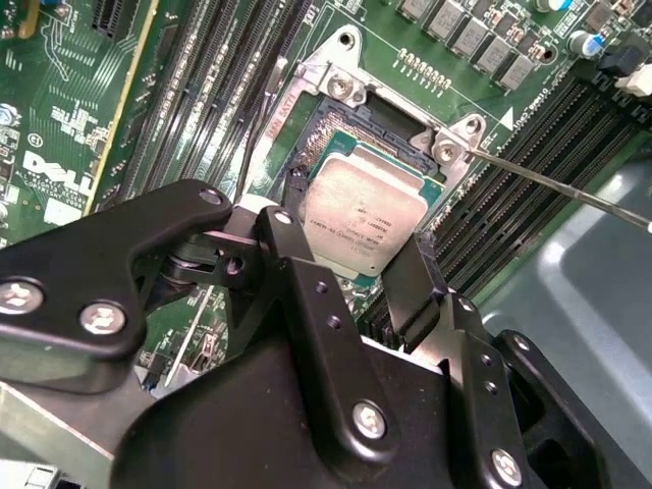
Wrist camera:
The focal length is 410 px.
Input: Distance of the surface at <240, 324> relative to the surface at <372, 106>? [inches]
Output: 3.5 in.
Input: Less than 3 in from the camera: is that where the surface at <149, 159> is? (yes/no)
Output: No.
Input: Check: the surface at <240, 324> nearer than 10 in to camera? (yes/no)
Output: Yes.
